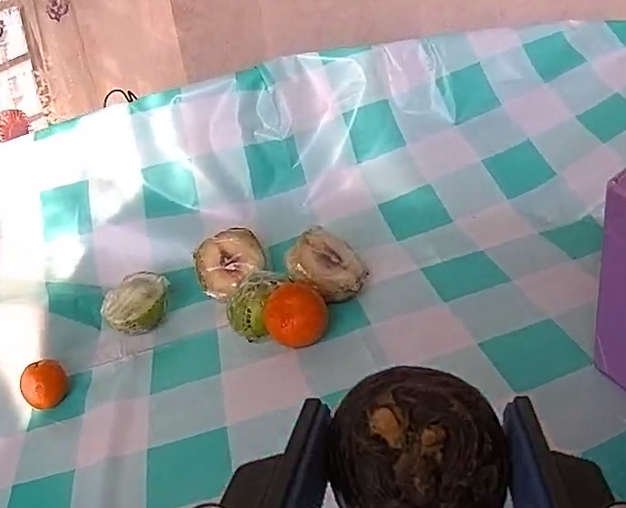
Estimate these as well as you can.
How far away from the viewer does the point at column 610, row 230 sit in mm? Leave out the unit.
255
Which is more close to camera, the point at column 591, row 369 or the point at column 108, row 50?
point at column 591, row 369
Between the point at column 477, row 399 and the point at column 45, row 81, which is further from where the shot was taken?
point at column 45, row 81
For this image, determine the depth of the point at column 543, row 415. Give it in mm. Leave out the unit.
281
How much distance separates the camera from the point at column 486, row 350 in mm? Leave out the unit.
343
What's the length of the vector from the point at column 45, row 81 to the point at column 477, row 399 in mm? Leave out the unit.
1464
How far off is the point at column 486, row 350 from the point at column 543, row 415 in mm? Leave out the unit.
69
